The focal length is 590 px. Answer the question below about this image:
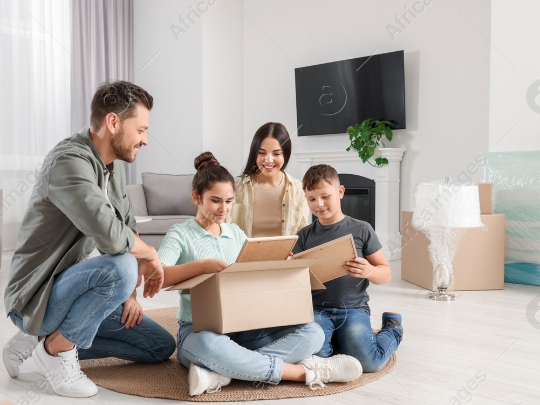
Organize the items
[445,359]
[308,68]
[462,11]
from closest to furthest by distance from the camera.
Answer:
[445,359]
[462,11]
[308,68]

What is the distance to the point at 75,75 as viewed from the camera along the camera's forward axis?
209 inches

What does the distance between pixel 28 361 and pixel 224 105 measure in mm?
4056

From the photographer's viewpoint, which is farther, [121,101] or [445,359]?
[445,359]

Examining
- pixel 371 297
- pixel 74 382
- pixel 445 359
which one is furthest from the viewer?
pixel 371 297

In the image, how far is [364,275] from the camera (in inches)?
70.8

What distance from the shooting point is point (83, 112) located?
541 centimetres

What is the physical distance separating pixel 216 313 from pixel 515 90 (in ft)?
8.90

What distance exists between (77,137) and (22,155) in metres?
3.71

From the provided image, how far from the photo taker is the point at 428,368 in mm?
1951

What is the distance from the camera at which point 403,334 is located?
231 cm

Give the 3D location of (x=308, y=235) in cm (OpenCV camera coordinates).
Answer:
(13, 11, 203)

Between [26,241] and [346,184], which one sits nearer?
[26,241]

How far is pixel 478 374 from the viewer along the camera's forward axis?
1.89 metres

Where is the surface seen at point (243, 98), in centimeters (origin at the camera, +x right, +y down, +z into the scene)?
(-27, -103, 586)

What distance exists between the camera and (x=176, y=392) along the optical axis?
1640mm

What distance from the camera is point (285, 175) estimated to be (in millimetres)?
2436

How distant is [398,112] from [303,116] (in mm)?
918

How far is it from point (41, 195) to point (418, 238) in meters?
2.50

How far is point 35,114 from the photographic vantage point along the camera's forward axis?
5045 millimetres

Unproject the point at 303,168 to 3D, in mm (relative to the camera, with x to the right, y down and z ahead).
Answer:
(289, -301, 5232)

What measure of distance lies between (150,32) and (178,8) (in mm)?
427

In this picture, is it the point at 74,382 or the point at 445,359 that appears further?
the point at 445,359
